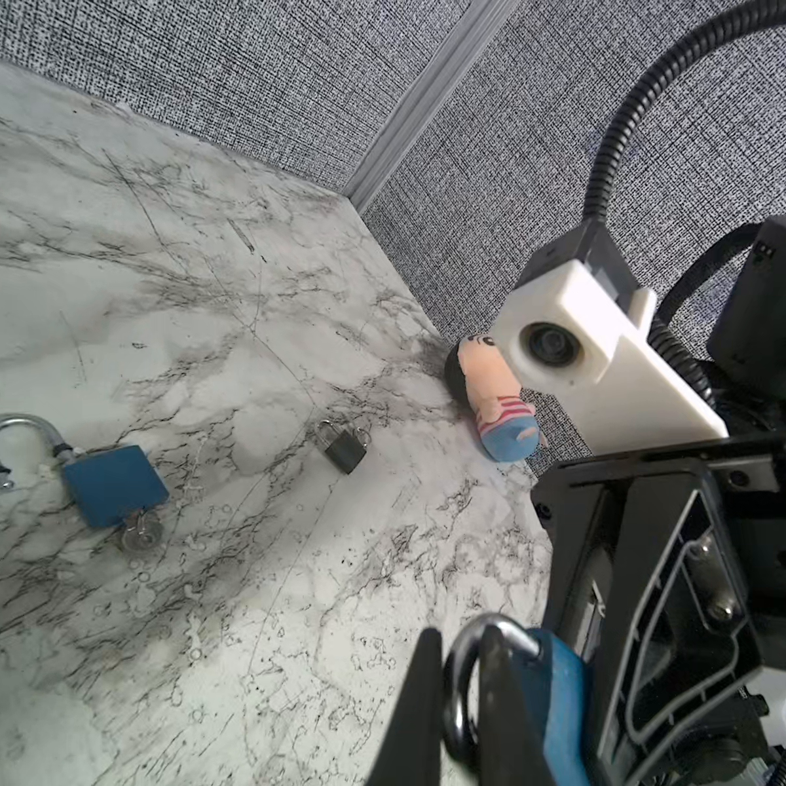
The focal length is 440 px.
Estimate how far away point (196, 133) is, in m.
0.55
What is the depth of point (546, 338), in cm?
14.2
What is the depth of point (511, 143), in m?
0.69
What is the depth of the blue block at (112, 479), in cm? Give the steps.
Real size ≈ 3.6 cm
Edges: (99, 453), (130, 513)
Size in pixels = √((130 - 99)² + (513 - 453)²) = 68 px
Distance = focal length × real size / size in pixels = 440 × 3.6 / 68 = 23.3 cm
